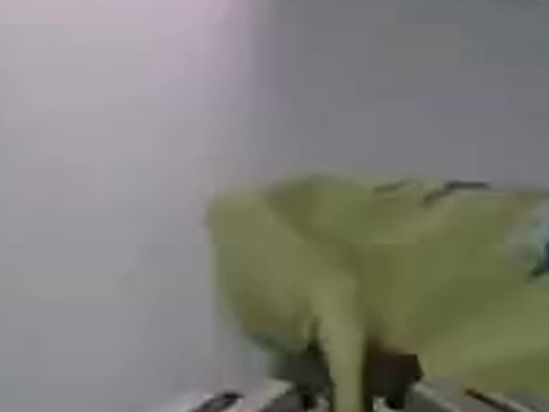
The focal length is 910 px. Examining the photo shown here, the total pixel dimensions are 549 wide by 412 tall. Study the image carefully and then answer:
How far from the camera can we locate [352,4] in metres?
0.55

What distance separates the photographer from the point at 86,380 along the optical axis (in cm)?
22.6

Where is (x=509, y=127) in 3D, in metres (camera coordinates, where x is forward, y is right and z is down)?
(0.405, 0.106, -0.035)

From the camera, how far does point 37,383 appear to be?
8.79 inches

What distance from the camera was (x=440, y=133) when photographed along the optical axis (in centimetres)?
39.2

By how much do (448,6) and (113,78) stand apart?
0.26 meters

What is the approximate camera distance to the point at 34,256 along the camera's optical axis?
0.27 meters

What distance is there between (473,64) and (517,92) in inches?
1.40

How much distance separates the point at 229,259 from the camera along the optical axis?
0.873 feet

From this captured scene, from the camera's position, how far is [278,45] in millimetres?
463

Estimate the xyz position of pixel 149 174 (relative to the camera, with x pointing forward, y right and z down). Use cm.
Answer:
(32.6, -4.5, -1.2)

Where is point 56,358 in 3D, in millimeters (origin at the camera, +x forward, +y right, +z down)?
(232, -55, 38)

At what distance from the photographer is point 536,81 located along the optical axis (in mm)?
468

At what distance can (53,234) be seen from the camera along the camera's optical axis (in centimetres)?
28.2
